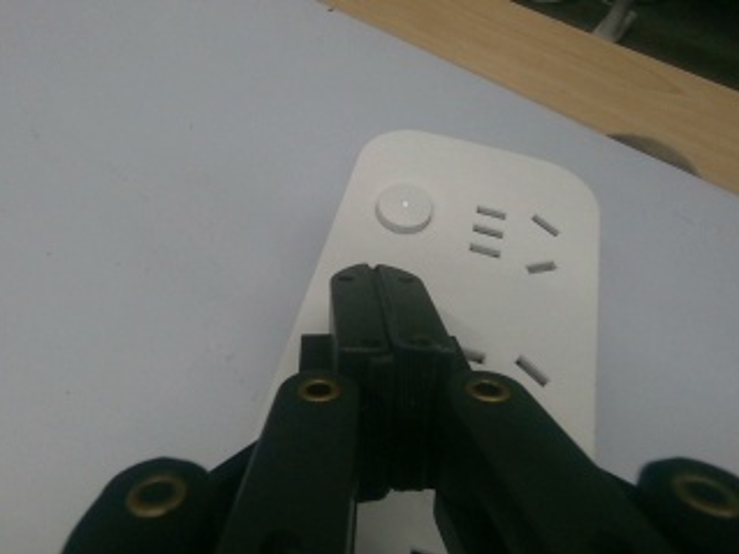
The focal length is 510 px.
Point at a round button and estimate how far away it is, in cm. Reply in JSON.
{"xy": [401, 202], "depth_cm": 13.1}
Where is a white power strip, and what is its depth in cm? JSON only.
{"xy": [466, 214], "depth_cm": 13.2}
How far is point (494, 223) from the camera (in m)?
0.130
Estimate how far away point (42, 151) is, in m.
0.183
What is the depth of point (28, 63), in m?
0.209
